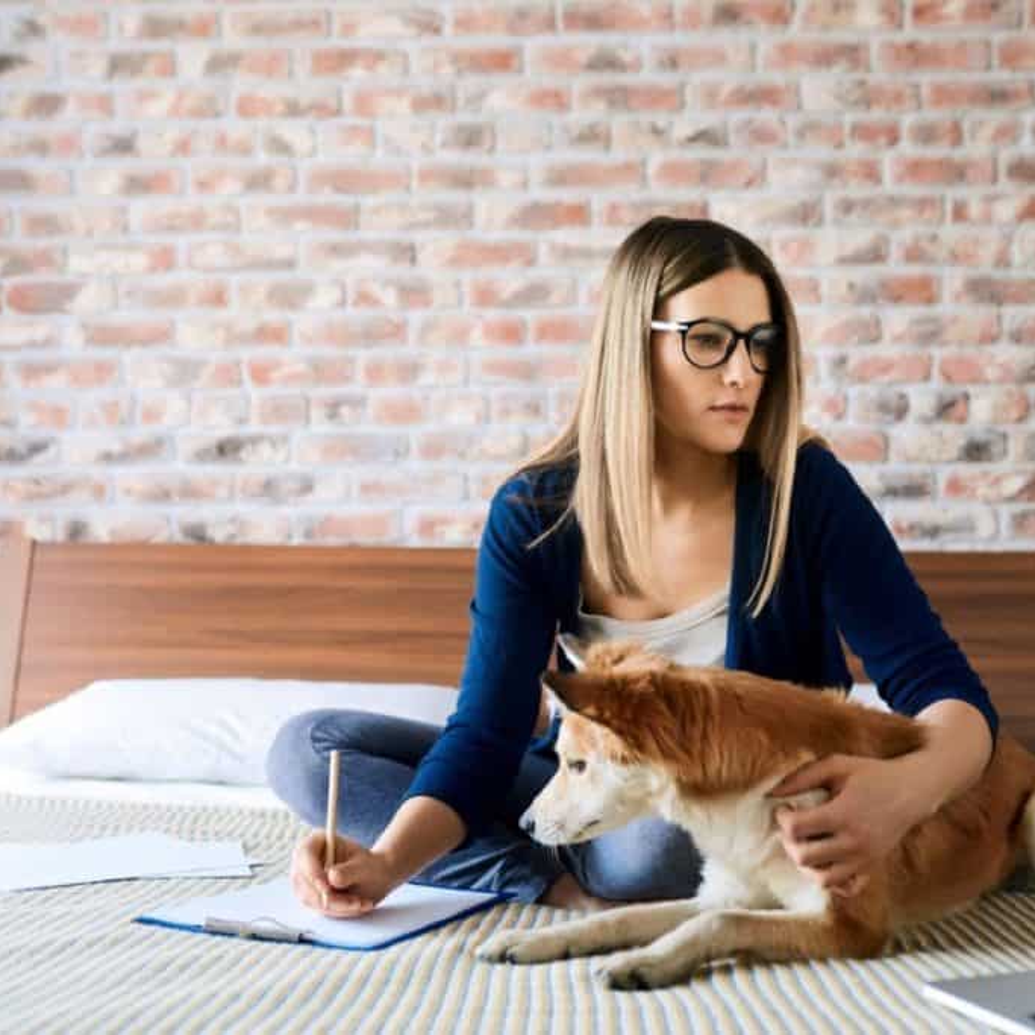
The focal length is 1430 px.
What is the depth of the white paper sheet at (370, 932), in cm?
157.4
